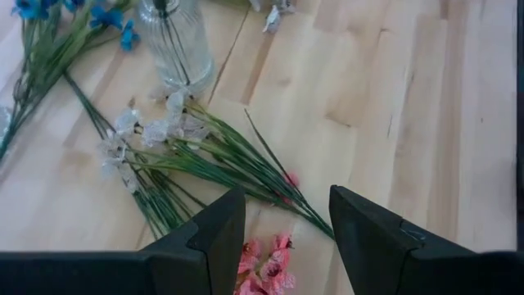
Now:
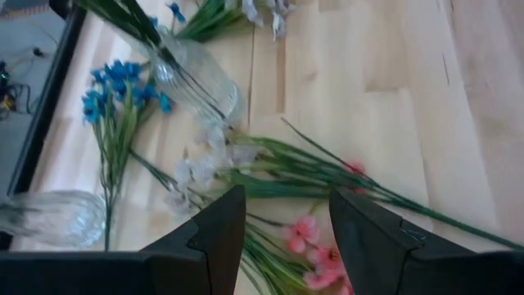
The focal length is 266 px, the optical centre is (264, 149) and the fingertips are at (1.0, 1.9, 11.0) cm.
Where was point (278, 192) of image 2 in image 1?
[217, 177]
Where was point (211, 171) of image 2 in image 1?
[163, 137]
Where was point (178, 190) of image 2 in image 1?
[115, 140]
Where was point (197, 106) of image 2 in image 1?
[167, 62]
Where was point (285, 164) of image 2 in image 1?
[232, 153]
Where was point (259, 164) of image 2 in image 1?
[207, 144]
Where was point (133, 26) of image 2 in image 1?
out of view
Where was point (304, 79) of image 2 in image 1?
[277, 82]
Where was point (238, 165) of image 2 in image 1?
[188, 137]
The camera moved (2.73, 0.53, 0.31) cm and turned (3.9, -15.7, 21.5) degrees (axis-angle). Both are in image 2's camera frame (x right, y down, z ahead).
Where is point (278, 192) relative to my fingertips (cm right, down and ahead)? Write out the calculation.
In image 1: (217, 177)
Lens distortion: small
Corrected for the turn = (217, 177) rotated by (-3.9, 15.7, -21.5) degrees = (306, 197)
Shift in x = 306 - 278 = 28 px
Pixels from centre = 306 - 264 = 42 px
Depth = (focal length * move right - pixels from centre * move ahead) / shift = (266 * 2.73 - 42 * 0.31) / 28 = (726.18 - 13.02) / 28 = 713.16 / 28 = 25.5 cm
Right of the camera = (x - centre x) * depth / focal length = (278 - 264) * 25.5 / 266 = 1.3 cm
Down from the camera = (y - centre y) * depth / focal length = (192 - 149) * 25.5 / 266 = 4.1 cm
Offset = (right, down, depth) - fingertips = (1.3, 4.1, 25.5) - (1.0, 1.9, 11.0) = (0.3, 2.2, 14.5) cm
Between the fingers? no
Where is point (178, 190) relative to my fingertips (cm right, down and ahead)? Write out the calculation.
In image 1: (115, 140)
Lens distortion: small
Corrected for the turn = (115, 140) rotated by (-3.9, 15.7, -21.5) degrees = (207, 195)
Shift in x = 207 - 178 = 29 px
Pixels from centre = 207 - 264 = -57 px
Depth = (focal length * move right - pixels from centre * move ahead) / shift = (266 * 2.73 - (-57) * 0.31) / 29 = (726.18 - (-17.67)) / 29 = 743.85 / 29 = 25.7 cm
Right of the camera = (x - centre x) * depth / focal length = (178 - 264) * 25.7 / 266 = -8.3 cm
Down from the camera = (y - centre y) * depth / focal length = (190 - 149) * 25.7 / 266 = 4.0 cm
Offset = (right, down, depth) - fingertips = (-8.3, 4.0, 25.7) - (1.0, 1.9, 11.0) = (-9.3, 2.1, 14.7) cm
Between the fingers? no
